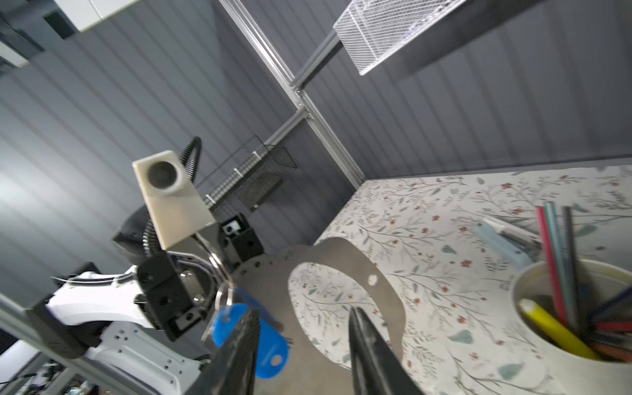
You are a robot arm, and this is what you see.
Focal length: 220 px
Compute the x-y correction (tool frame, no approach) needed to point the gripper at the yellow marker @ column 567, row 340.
252mm right, 125mm down.
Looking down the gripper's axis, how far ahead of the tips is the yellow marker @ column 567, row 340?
~65mm.
